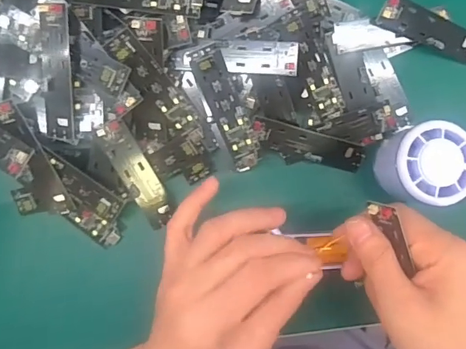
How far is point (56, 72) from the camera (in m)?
0.311
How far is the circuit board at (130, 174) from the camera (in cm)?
34.6
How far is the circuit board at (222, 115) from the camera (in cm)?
33.5
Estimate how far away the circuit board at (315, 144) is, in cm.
35.6
